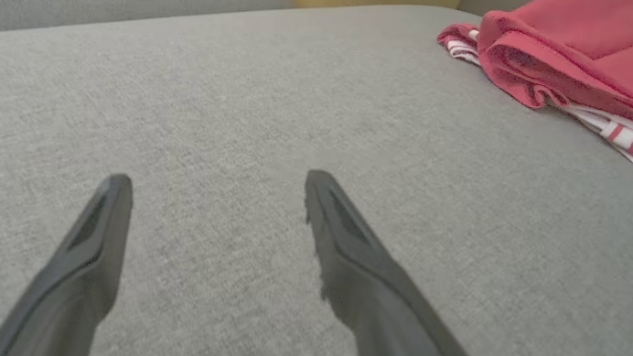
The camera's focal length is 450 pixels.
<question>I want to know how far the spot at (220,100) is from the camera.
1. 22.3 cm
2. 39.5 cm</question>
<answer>1</answer>
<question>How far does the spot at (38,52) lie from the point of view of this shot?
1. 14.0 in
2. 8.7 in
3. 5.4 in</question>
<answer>2</answer>
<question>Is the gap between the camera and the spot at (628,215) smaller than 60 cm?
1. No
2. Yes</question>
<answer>2</answer>
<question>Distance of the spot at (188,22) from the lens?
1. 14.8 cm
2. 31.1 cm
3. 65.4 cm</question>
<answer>2</answer>
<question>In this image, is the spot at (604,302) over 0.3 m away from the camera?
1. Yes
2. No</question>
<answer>2</answer>
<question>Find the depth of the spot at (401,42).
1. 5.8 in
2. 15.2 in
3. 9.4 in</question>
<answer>2</answer>
